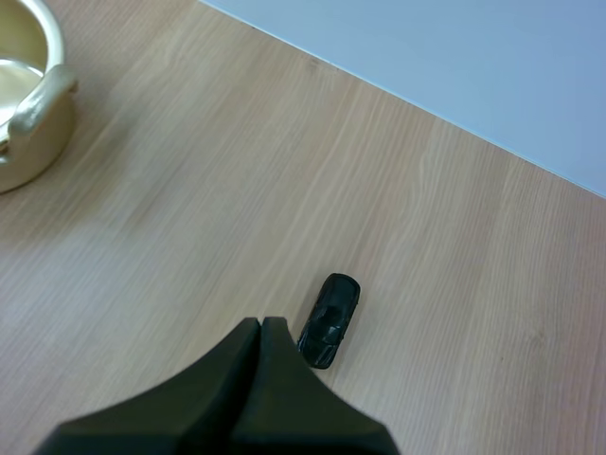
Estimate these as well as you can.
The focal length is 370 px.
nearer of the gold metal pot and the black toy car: gold metal pot
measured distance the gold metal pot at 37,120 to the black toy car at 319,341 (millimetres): 214
